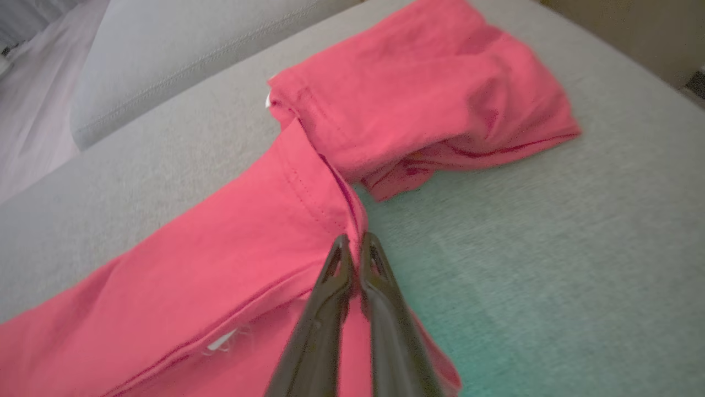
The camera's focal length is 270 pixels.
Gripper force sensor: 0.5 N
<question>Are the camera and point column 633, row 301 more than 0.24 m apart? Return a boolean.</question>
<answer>false</answer>
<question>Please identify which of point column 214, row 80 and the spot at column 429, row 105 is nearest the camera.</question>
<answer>the spot at column 429, row 105</answer>
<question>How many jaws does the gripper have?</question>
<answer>The gripper has two jaws.</answer>
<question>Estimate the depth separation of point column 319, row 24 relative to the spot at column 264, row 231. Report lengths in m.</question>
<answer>0.155 m</answer>
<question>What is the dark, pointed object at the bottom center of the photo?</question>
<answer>It is a gripper with two narrow jaws.</answer>
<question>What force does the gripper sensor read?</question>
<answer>The gripper force sensor reads 0.5 N.</answer>
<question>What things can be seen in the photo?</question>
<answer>Red cloth, gripper jaws, grey fabric-like surface, part of the floor</answer>
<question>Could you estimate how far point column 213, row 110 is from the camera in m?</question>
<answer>0.250 m</answer>
